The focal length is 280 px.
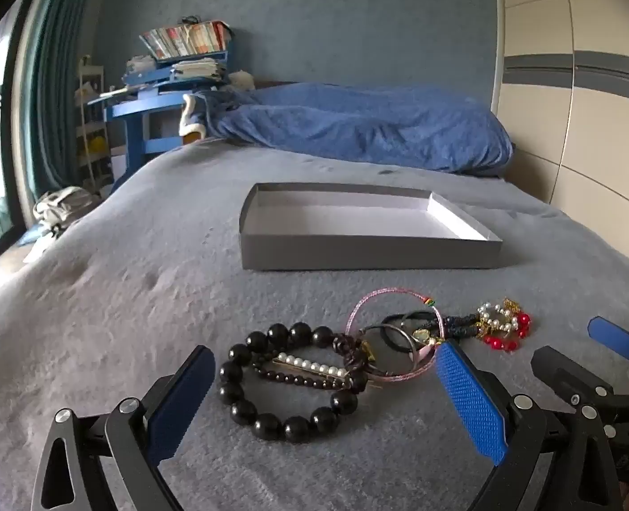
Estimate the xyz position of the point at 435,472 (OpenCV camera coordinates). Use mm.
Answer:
(58, 105, 93)

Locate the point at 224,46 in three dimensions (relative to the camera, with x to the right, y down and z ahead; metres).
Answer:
(-0.561, -1.283, 1.261)

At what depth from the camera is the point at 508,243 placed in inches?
14.29

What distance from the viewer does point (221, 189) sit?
1.579 feet

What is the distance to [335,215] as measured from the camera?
38.5cm

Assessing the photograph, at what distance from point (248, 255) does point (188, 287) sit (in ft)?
0.20

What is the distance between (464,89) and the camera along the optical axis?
5.040ft

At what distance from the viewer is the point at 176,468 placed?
89mm

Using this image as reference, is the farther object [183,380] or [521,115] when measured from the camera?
[521,115]

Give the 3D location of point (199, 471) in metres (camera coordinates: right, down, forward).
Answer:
(-0.056, 0.100, 0.091)

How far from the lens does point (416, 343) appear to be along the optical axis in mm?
176

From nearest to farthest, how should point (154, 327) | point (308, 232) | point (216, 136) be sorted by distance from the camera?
point (154, 327)
point (308, 232)
point (216, 136)

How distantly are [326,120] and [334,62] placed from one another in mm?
904

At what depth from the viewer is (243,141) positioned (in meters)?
0.98

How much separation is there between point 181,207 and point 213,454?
369 mm

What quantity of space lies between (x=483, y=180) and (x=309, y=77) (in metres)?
1.29

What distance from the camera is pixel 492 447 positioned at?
50 millimetres

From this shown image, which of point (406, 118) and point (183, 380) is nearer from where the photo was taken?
point (183, 380)

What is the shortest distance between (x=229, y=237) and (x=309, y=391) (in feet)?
0.71

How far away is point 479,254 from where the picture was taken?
0.27 meters

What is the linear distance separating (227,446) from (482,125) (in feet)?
4.10

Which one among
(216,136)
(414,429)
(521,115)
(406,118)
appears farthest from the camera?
(521,115)

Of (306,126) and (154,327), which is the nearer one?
(154,327)
